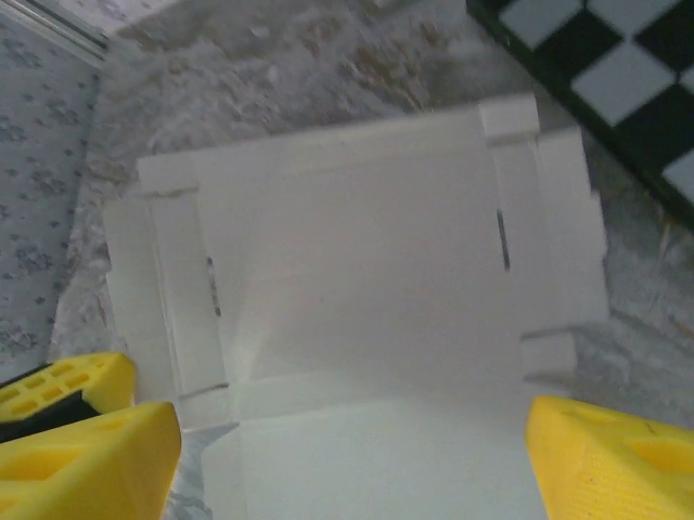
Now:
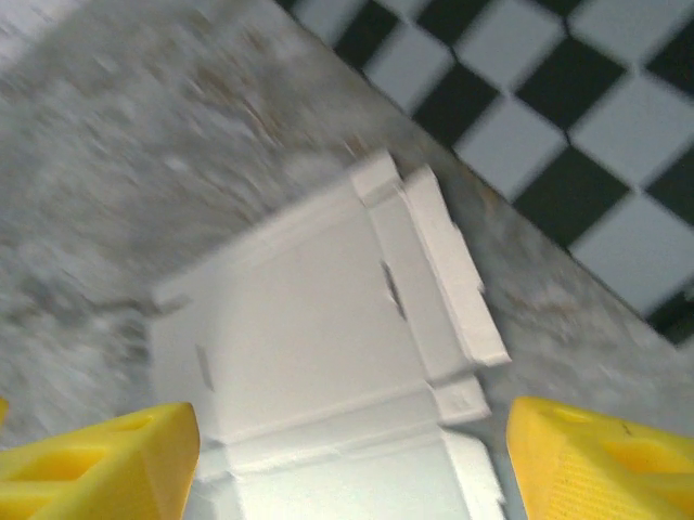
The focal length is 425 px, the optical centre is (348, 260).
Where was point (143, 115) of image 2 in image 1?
[289, 84]
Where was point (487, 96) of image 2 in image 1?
out of view
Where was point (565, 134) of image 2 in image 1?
out of view
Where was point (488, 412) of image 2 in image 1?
hidden
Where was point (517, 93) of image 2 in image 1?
out of view
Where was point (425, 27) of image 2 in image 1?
[644, 46]
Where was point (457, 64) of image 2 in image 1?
[675, 85]
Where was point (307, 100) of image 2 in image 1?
[476, 98]
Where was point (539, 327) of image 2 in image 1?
out of view
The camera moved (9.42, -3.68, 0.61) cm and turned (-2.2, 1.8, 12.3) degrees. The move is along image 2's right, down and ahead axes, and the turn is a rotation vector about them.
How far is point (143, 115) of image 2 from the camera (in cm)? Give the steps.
Same point in image 1: (289, 84)
Lens distortion: small
With the camera's turn undone = (289, 84) rotated by (2.2, -1.8, -12.3) degrees = (236, 82)
Parallax in x = 236 - 143 = 93 px
Pixels from centre = 236 - 348 = -112 px
Depth = (focal length * move right - pixels from centre * move ahead) / parallax = (425 * 9.42 - (-112) * 0.61) / 93 = (4003.5 - (-68.32)) / 93 = 4071.82 / 93 = 43.8 cm
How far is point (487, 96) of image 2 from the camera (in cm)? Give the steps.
Same point in image 1: out of view, so can't triangulate
Estimated depth ≈ 22.5 cm
